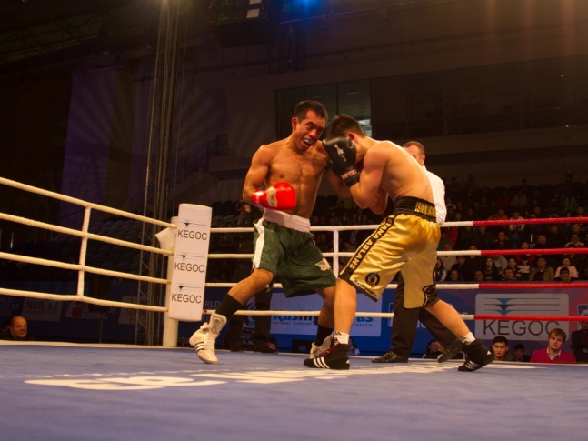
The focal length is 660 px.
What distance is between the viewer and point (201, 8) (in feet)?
44.1

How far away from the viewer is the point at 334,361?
2.53 m

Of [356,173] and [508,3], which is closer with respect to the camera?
[356,173]

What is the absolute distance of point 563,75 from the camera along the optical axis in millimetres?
12249

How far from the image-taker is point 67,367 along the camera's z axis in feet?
6.67

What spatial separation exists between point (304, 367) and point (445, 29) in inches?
459

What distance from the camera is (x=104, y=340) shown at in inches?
370

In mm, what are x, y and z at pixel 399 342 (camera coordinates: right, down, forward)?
(569, 657, 3560)

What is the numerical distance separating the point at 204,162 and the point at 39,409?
548 inches

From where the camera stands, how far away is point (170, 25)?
6.41 metres

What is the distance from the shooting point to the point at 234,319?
4748mm

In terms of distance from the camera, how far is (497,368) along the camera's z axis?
308cm

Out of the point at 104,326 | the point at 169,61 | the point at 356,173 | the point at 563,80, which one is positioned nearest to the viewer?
the point at 356,173

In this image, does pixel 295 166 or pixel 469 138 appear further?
pixel 469 138

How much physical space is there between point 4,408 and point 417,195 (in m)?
1.92

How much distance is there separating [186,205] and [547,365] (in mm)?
2447

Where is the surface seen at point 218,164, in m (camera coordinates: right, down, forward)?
(-1.62, -1.21, 14.19)

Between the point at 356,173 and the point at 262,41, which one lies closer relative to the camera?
the point at 356,173

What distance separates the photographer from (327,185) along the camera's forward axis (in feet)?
46.1

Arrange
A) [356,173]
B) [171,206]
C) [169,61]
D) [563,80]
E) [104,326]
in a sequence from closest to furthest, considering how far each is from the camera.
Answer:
[356,173] < [169,61] < [104,326] < [563,80] < [171,206]

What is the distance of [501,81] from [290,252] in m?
10.8

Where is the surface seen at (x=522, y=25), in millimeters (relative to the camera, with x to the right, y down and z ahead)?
(4332, -3693, 12518)

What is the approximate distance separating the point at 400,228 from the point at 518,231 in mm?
6769
